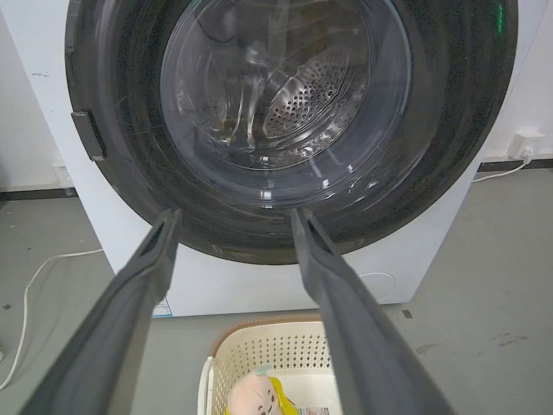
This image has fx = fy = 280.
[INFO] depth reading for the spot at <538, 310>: 27 in
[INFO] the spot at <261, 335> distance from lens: 19 in
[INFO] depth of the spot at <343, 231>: 17 in
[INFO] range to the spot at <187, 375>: 21 in
